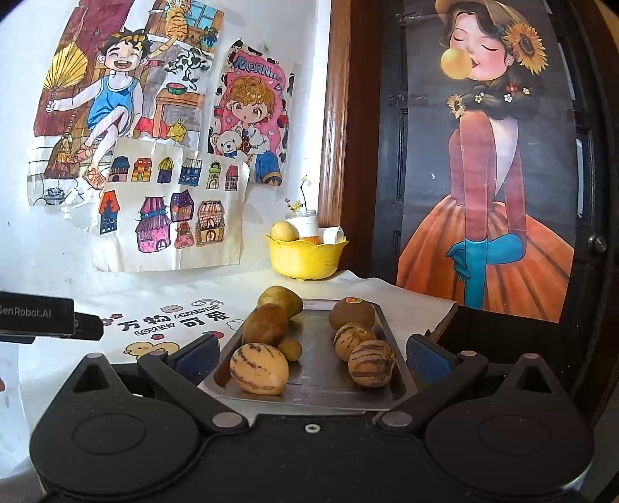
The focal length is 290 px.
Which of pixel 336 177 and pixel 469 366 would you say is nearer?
pixel 469 366

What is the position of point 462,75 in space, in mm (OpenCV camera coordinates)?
(494, -634, 706)

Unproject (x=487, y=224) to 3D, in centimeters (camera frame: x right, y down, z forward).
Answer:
(53.0, -13.0, 75.9)

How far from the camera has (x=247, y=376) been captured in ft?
0.757

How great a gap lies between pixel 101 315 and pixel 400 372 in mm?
433

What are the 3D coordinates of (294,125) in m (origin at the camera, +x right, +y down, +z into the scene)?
(-0.053, -0.411, 0.768)

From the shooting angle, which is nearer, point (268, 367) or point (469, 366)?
point (469, 366)

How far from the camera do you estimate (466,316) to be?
0.825 meters

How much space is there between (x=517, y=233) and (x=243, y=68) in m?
0.895

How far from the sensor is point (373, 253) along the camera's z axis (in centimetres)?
97.6

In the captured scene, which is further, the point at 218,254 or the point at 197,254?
the point at 218,254

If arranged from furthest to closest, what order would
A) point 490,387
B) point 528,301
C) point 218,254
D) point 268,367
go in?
point 528,301 → point 218,254 → point 268,367 → point 490,387

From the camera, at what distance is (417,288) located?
0.910 m

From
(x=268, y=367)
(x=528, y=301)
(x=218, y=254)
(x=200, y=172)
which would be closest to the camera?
(x=268, y=367)

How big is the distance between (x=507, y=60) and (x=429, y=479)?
1.111 meters

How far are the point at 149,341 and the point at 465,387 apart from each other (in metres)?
0.365

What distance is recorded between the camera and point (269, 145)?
0.716 metres

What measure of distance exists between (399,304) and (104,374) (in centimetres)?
55.0

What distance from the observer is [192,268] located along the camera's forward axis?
0.603m

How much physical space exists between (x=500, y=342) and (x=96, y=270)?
1093 mm

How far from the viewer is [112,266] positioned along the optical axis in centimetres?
43.7

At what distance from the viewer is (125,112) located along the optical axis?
0.404m

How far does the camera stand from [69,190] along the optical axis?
1.181 ft
